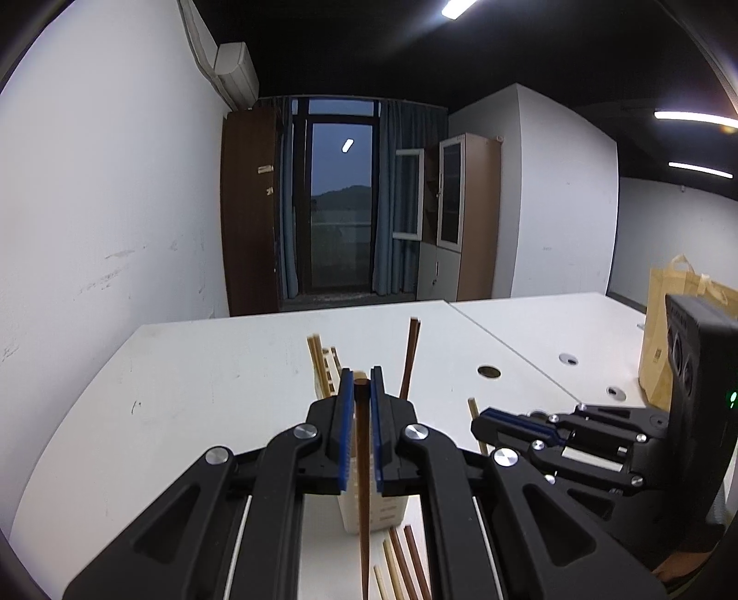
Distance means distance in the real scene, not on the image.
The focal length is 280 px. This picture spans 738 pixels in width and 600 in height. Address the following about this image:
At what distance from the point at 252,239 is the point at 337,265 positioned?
143.7 cm

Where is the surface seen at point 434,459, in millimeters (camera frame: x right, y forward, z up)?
(18, 65, -39)

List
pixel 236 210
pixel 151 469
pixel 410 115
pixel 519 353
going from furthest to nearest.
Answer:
pixel 410 115, pixel 236 210, pixel 519 353, pixel 151 469

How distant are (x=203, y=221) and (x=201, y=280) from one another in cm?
39.2

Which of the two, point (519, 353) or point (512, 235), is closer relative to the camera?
point (519, 353)

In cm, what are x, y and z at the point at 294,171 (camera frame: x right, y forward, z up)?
(-80.6, 284.3, 156.4)

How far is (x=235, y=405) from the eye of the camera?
491 millimetres

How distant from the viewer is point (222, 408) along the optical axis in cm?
47.8

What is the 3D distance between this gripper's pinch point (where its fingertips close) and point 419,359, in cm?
56.5

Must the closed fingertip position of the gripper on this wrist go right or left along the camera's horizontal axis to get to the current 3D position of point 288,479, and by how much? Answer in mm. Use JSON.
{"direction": "left", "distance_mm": 19}

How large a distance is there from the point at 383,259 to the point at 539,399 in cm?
281.5

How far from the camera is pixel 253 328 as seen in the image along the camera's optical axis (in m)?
0.815

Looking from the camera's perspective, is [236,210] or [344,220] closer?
[236,210]

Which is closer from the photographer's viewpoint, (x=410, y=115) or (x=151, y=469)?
(x=151, y=469)

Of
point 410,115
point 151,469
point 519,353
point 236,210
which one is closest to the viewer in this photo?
point 151,469

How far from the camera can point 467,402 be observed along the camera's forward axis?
1.704 feet

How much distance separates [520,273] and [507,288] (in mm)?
185

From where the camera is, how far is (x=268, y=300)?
220.4 cm

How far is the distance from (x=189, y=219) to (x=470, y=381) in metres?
1.587

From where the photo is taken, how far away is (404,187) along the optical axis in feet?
9.797

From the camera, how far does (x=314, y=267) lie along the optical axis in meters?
3.301

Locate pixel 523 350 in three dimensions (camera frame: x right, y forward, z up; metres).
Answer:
(0.441, 0.706, -0.113)

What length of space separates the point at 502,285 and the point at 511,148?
4.082 feet

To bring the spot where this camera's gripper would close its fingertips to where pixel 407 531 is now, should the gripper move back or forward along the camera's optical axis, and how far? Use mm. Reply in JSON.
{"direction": "forward", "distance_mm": 141}

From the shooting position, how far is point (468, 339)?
778mm

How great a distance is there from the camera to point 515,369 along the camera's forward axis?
0.619 m

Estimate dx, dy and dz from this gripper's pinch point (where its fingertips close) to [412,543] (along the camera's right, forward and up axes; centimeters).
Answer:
(5.5, 12.3, -24.7)
